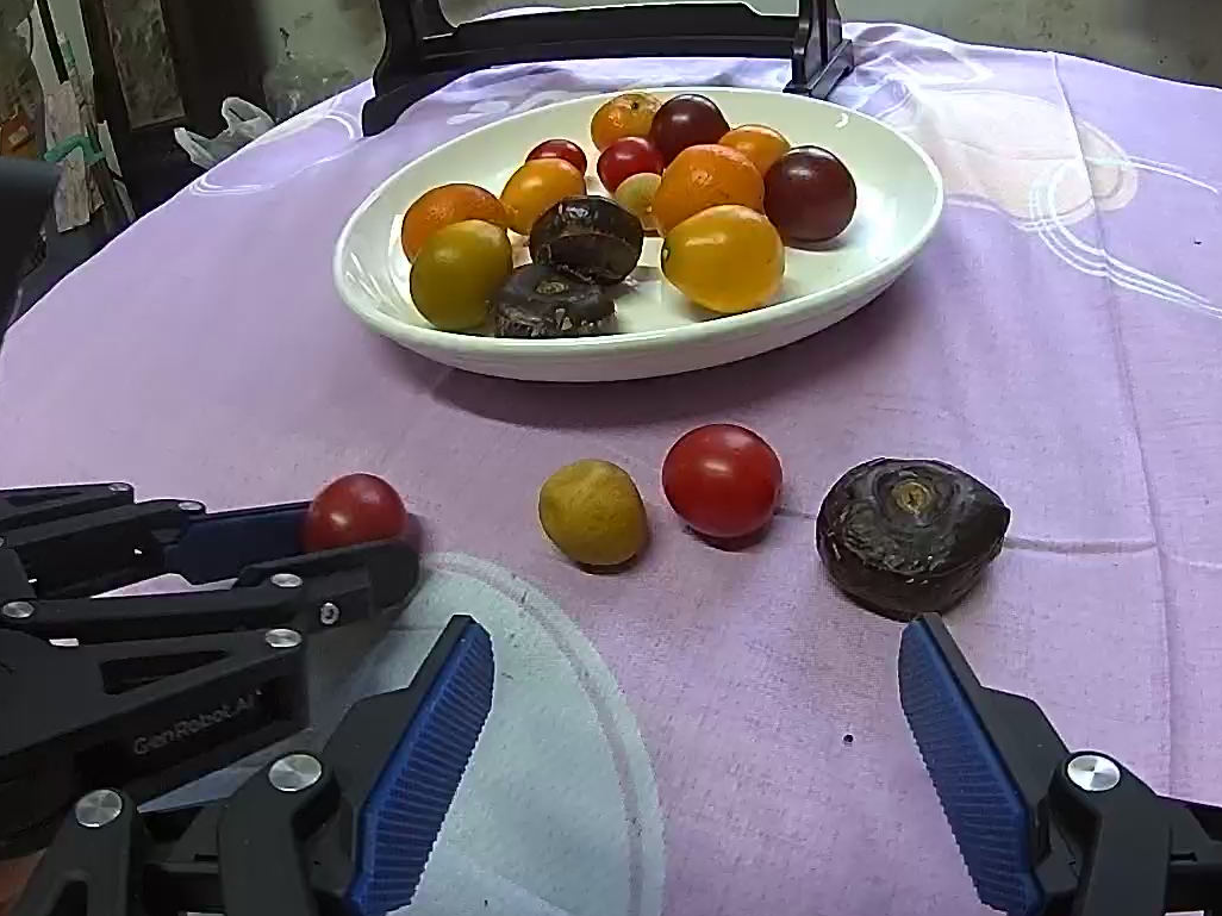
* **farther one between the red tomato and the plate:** the plate
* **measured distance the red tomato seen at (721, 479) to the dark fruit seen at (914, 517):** 2 inches
